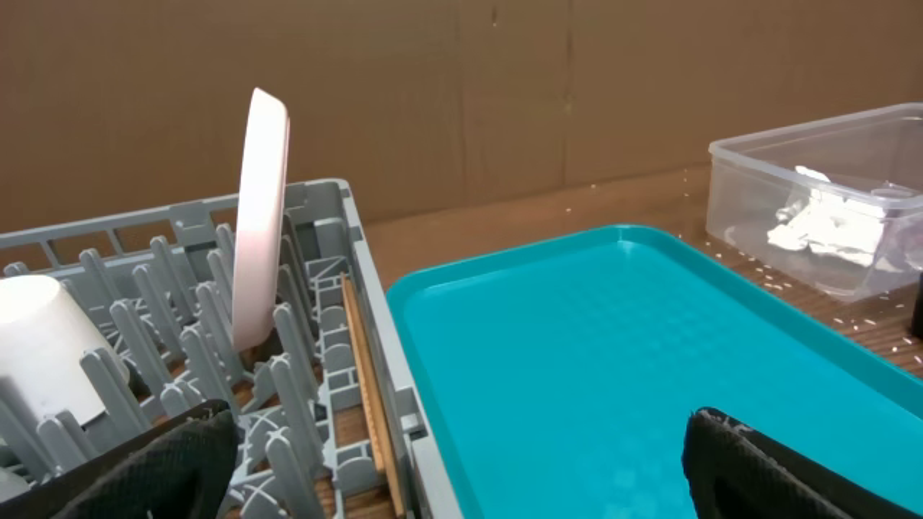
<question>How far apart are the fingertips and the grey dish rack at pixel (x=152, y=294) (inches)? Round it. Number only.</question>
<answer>14</answer>
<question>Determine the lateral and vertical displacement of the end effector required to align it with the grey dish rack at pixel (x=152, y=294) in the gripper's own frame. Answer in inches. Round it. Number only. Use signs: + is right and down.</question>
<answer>[-9, 4]</answer>
